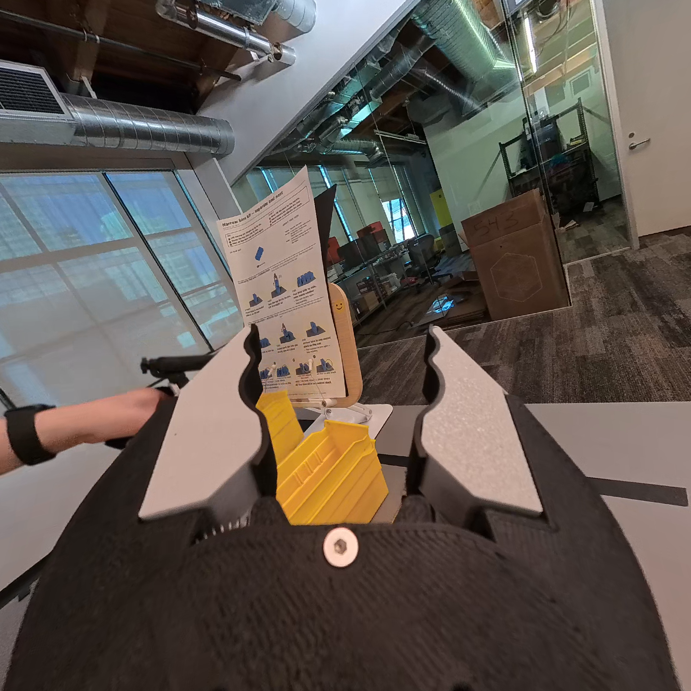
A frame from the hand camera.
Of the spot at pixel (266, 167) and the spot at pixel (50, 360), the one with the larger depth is the spot at pixel (266, 167).
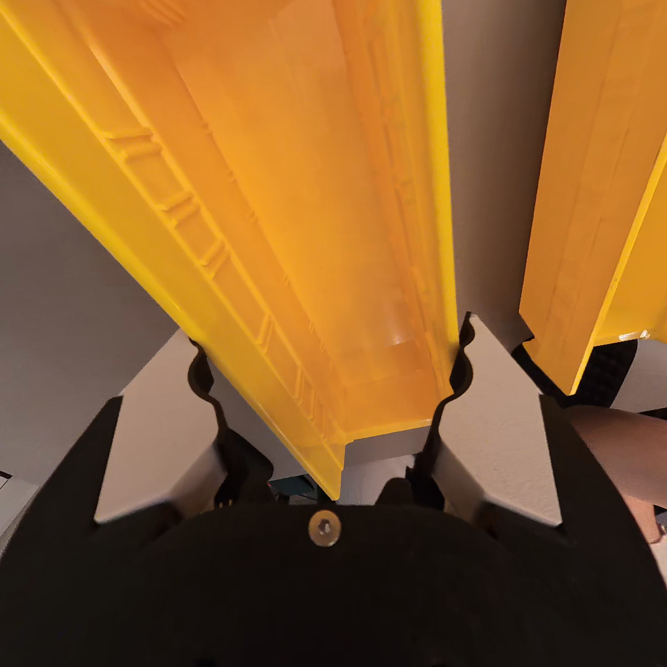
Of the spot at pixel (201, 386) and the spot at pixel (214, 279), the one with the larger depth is the spot at pixel (214, 279).
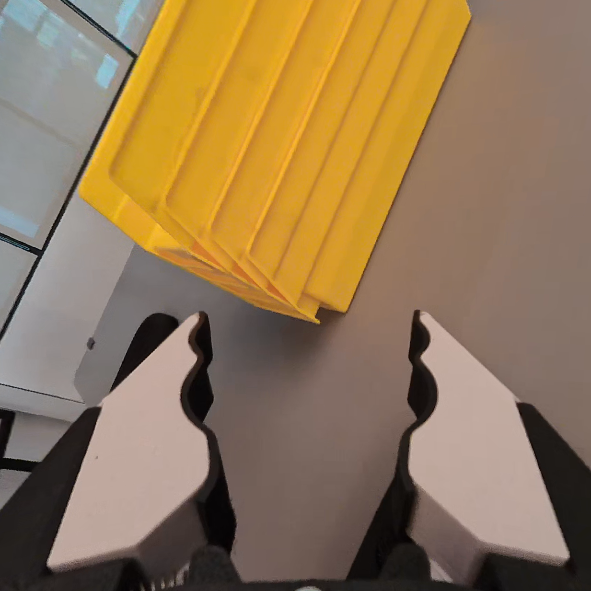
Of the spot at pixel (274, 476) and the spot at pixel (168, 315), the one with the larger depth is the spot at pixel (168, 315).
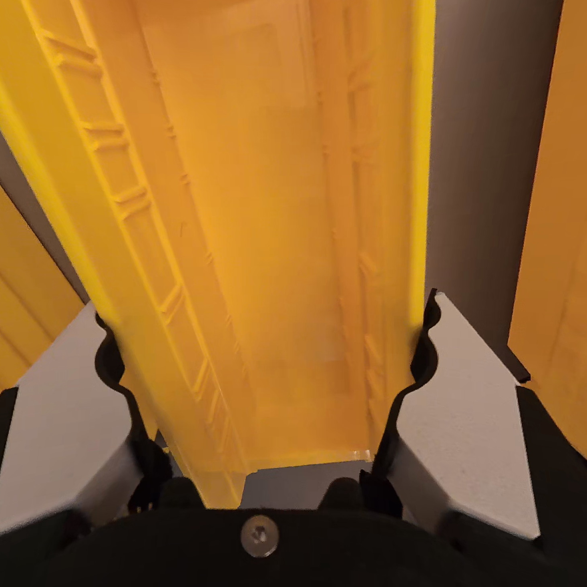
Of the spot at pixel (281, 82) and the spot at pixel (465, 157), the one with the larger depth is the spot at pixel (465, 157).
